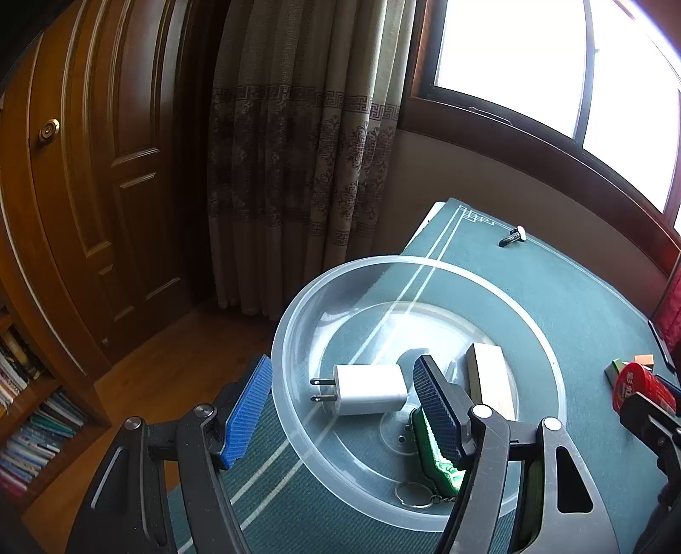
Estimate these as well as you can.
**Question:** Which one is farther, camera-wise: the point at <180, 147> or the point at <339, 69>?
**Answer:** The more distant is the point at <180, 147>.

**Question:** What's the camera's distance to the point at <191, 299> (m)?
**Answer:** 1.06 m or so.

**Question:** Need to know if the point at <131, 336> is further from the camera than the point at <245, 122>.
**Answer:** Yep.

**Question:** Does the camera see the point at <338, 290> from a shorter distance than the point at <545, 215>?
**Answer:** Yep.

